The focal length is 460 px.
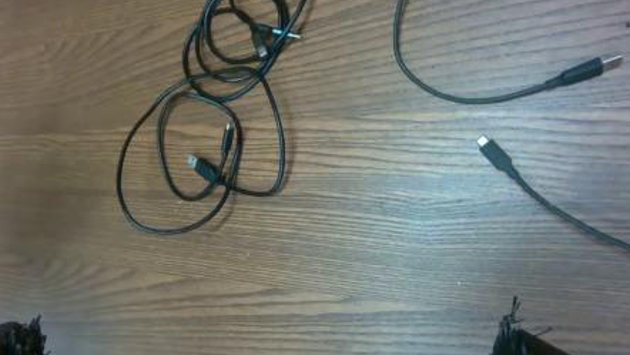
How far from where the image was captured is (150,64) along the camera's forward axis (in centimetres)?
51.7

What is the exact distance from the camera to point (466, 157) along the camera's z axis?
1.291 feet

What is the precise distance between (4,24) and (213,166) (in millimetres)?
418

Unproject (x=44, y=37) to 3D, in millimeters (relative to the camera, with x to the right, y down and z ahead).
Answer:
(-362, -188, 584)

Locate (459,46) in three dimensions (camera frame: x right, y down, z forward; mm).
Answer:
(120, -110, 400)

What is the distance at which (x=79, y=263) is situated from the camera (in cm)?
53.9

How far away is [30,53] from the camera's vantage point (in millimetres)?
593

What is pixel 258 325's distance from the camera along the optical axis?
1.477 feet

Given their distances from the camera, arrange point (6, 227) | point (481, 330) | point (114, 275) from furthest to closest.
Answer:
point (6, 227) → point (114, 275) → point (481, 330)

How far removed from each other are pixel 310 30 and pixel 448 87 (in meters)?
0.142

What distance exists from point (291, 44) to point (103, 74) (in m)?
0.251

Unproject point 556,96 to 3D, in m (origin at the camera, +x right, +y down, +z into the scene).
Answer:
(0.184, -0.062, 0.374)

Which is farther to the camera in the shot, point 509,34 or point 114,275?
point 114,275

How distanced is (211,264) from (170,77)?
0.697ft

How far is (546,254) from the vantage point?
1.212 ft

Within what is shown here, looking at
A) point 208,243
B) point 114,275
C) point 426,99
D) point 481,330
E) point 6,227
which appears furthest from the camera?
point 6,227

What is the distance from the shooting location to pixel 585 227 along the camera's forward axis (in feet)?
1.132

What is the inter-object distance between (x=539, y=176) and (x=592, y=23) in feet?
0.395

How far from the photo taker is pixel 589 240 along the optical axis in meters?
0.360

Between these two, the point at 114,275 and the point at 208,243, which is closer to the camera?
the point at 208,243

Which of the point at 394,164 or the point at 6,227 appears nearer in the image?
the point at 394,164

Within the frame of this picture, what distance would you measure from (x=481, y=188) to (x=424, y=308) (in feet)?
0.360

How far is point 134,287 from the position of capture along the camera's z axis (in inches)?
19.93
